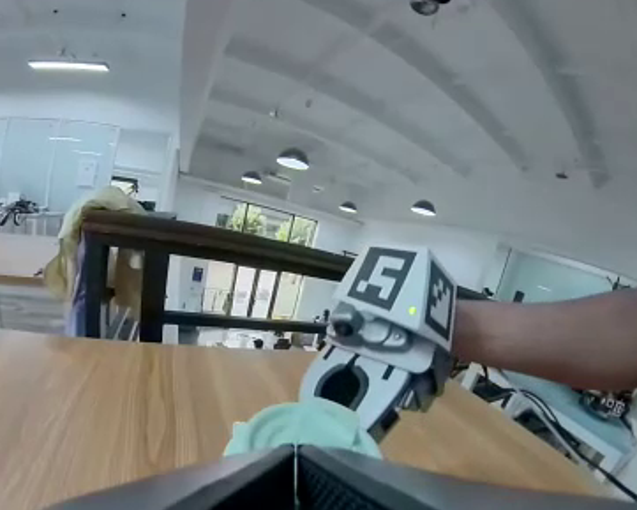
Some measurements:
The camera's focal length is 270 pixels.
**Depth-wise, the dark railing at <154, 285> or the container at <300, 429>: which comes first?**
The container is nearer the lens.

**Tell me the distance between the camera and the spot at pixel <459, 180>. Use meters.**
Estimated at 5.80 metres.

**Which is closer: the spot at pixel <322, 480>, the spot at pixel <452, 152>?**
Pretty sure it's the spot at pixel <322, 480>.

